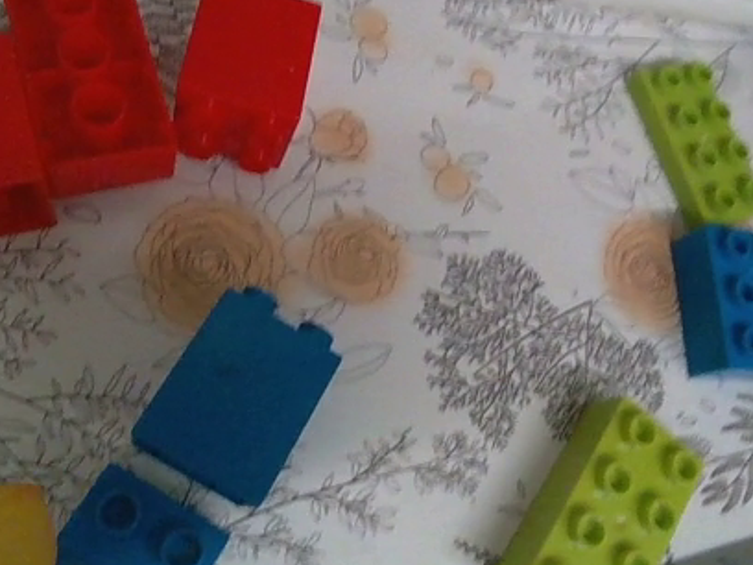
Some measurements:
To blur out the blue lego located at (226, 420) for privacy, which half of the image should I blur, right or left?
left
Drawing a vertical line through the small blue brick located at (139, 554), how many of the green lego located at (582, 558) and the small blue brick located at (139, 554) lie strictly to its left in the picture: none or one?
none
Suppose the image is cut in two down the middle and only the left piece is saved. Is the green brick located at (702, 152) in the saved piece?
no
Suppose a lens blur is added that grows stronger with distance from the camera. Which of the green brick located at (702, 152) or the blue lego located at (226, 420) would be less blurred?
the blue lego
To touch the blue lego located at (226, 420), would the camera have to travel farther than the green brick located at (702, 152) is from it?
no
A curtain drawn sideways across the camera's view hides the green brick located at (702, 152) sooner than the small blue brick located at (139, 554). Was it drawn from the left or right?
right
